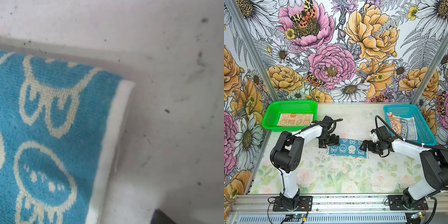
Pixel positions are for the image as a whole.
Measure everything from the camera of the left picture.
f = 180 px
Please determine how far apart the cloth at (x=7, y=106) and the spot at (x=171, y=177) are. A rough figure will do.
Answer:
Approx. 10 centimetres.
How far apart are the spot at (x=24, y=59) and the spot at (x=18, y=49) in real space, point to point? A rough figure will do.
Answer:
Approx. 3 centimetres.
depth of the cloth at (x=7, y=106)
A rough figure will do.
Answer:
Approx. 10 centimetres.
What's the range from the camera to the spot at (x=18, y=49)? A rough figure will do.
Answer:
Approx. 12 centimetres.
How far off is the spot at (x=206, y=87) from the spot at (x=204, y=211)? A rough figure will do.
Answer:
Approx. 6 centimetres.
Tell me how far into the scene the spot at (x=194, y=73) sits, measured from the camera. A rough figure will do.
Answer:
Approx. 10 centimetres.
